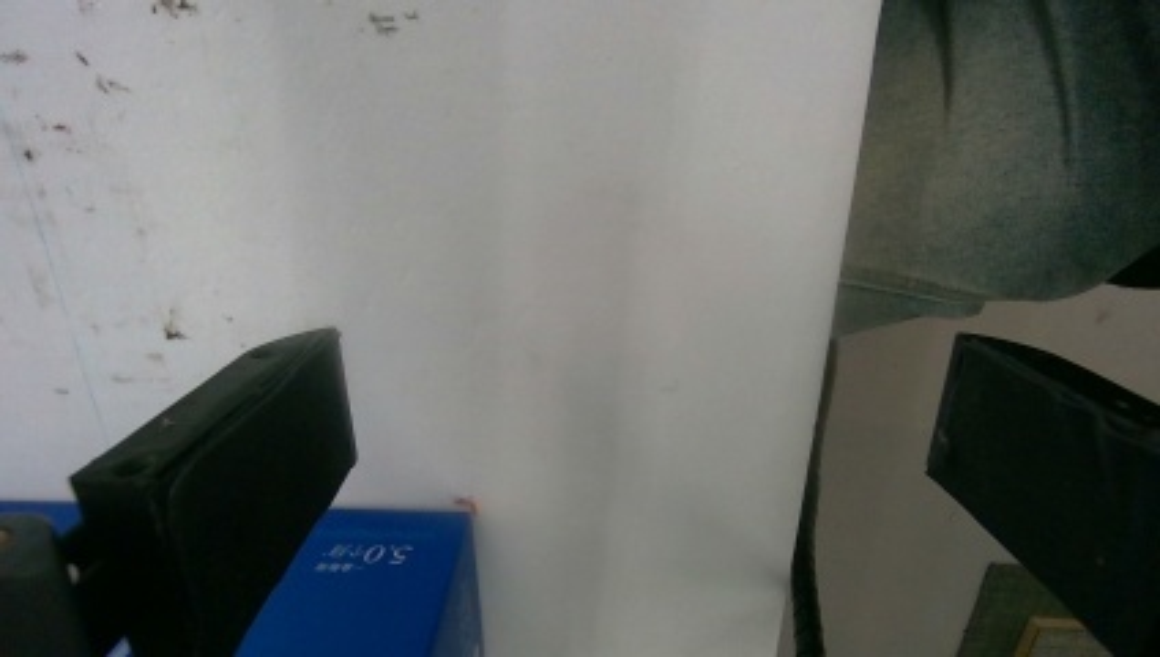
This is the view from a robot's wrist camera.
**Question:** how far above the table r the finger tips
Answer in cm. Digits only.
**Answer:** 10.9

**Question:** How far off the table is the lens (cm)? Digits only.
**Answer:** 21.4

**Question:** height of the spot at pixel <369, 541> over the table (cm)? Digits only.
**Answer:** 1.9

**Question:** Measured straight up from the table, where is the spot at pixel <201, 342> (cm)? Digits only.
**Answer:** 0.0

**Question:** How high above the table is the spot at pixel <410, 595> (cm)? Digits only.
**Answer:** 4.5

